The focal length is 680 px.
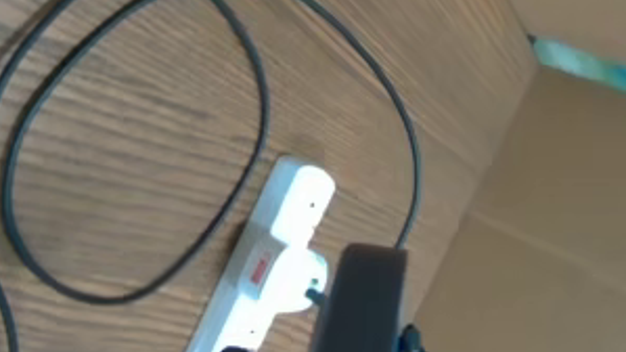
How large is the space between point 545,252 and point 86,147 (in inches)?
23.04

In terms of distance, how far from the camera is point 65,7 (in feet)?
1.073

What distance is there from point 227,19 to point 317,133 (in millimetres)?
149

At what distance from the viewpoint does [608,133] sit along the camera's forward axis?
2.593ft

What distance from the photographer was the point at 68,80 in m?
0.351

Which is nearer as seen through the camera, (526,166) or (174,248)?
(174,248)

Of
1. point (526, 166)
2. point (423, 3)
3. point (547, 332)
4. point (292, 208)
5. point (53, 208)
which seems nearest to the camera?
point (53, 208)

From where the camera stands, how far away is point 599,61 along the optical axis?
2.525ft

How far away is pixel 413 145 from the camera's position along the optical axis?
662mm

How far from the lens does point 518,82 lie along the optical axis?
2.698 feet

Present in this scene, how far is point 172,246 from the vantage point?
1.521ft

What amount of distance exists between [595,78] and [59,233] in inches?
26.00

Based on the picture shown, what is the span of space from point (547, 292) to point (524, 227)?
80 mm

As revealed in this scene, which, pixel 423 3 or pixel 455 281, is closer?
pixel 423 3

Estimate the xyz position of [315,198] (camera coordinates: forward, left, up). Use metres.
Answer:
(0.519, -0.002, -0.016)

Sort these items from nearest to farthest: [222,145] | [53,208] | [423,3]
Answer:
1. [53,208]
2. [222,145]
3. [423,3]

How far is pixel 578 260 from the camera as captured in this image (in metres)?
0.774

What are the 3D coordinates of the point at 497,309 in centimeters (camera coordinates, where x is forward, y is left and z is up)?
(80.6, -21.7, -15.6)

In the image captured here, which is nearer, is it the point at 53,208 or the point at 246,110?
the point at 53,208

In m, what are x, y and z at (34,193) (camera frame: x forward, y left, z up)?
(0.363, 0.147, -0.009)

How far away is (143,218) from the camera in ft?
1.417

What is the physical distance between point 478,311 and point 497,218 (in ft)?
0.371

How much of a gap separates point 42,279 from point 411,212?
0.410m
